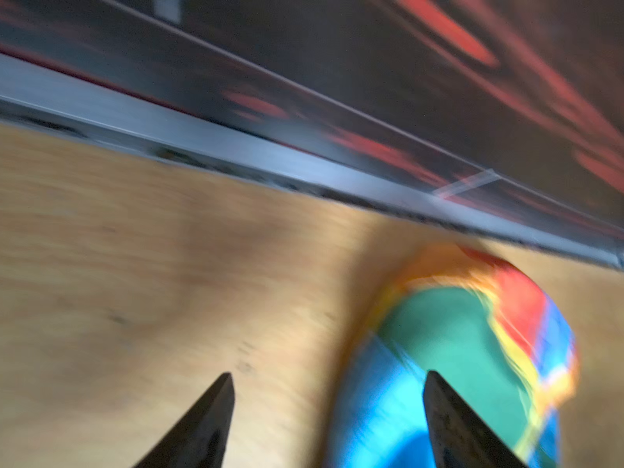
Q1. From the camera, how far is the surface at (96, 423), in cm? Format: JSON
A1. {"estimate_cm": 10.5}

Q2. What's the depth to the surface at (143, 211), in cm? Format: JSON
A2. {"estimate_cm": 12.7}

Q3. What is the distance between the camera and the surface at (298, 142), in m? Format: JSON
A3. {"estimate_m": 0.157}

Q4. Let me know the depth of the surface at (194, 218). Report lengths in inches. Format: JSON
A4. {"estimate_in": 5.4}

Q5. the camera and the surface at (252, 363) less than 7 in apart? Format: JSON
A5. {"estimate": true}

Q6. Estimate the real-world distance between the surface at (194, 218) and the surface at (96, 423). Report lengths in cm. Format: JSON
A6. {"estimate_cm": 8.7}

